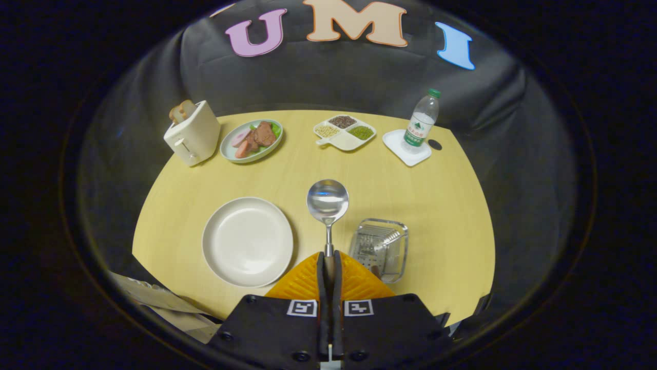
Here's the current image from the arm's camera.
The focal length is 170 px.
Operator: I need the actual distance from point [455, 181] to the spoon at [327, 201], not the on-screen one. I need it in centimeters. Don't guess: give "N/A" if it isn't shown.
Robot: 42.1 centimeters.
